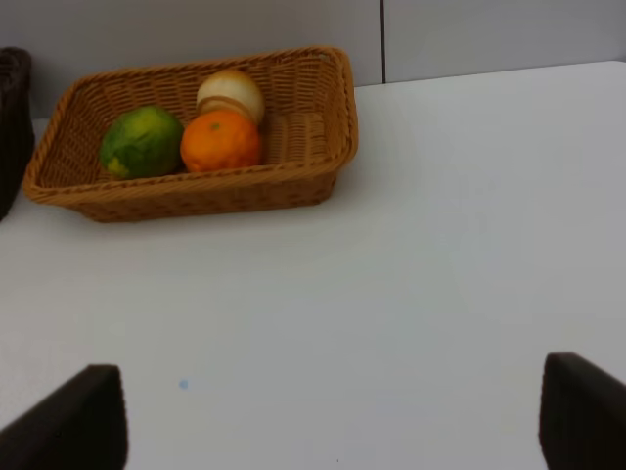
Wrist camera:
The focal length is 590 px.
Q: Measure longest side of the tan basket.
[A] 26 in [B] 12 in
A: [B] 12 in
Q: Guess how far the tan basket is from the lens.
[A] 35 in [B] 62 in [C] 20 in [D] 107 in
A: [C] 20 in
